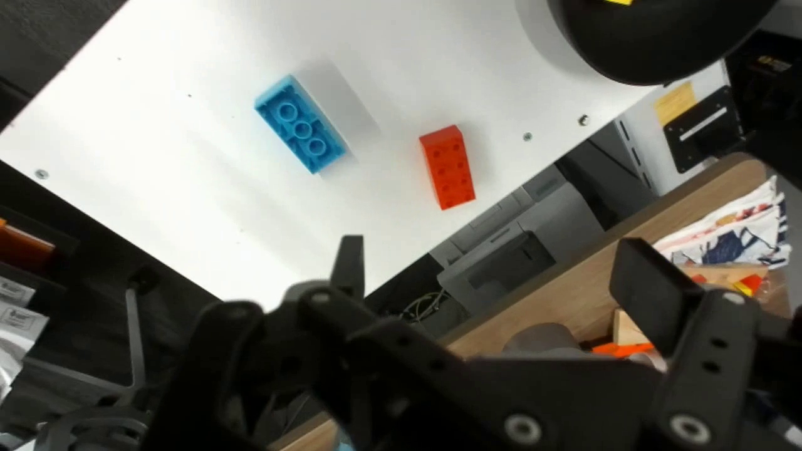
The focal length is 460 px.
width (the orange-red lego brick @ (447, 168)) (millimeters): 32
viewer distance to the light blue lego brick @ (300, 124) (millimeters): 334
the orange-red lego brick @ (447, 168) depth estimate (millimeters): 366
